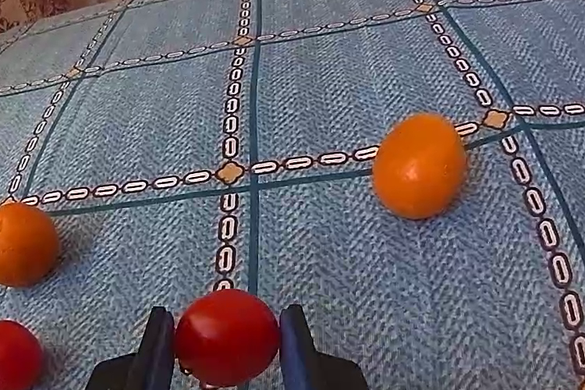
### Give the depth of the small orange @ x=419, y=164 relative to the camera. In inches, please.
6.3 inches.

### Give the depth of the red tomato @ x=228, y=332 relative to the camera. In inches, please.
4.5 inches.

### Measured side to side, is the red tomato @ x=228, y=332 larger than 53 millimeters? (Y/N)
N

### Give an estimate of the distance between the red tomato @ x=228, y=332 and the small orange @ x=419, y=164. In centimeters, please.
Just about 9.4 centimeters.

